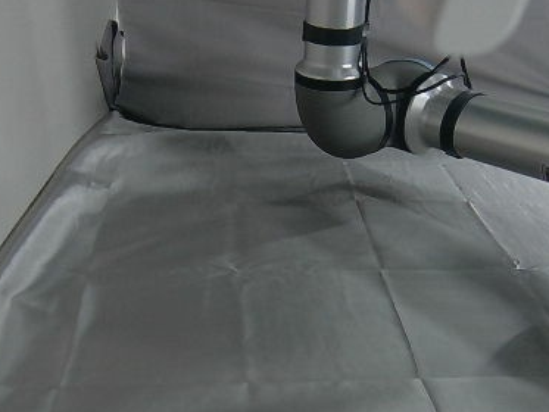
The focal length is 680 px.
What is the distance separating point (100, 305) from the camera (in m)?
0.747

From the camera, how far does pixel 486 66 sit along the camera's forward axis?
1344mm

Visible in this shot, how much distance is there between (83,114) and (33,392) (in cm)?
59.1

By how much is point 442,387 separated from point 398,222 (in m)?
0.355

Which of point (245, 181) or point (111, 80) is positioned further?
point (111, 80)

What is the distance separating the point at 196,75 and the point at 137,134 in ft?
0.714

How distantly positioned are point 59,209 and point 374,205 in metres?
0.455

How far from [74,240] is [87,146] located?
27.3 centimetres

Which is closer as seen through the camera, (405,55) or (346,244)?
(346,244)

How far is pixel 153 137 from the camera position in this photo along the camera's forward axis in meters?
1.197

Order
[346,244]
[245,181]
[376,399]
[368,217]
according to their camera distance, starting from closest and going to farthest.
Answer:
[376,399] < [346,244] < [368,217] < [245,181]

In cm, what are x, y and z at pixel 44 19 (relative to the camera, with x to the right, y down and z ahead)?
(-30.6, -24.7, 92.5)

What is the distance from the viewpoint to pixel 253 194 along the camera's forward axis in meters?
1.035

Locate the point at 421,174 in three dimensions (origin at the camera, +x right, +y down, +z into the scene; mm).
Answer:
(245, -52, 1144)

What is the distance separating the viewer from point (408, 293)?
2.683ft

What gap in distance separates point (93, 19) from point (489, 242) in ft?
2.405

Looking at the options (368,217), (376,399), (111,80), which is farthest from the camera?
(111,80)

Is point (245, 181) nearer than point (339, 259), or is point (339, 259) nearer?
point (339, 259)

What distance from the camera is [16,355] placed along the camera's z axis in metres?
0.654

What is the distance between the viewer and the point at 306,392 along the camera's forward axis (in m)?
0.647

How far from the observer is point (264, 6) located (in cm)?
130.4

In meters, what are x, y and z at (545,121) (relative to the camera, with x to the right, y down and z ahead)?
(0.335, -0.104, 0.859)

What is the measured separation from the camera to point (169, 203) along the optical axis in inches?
38.75
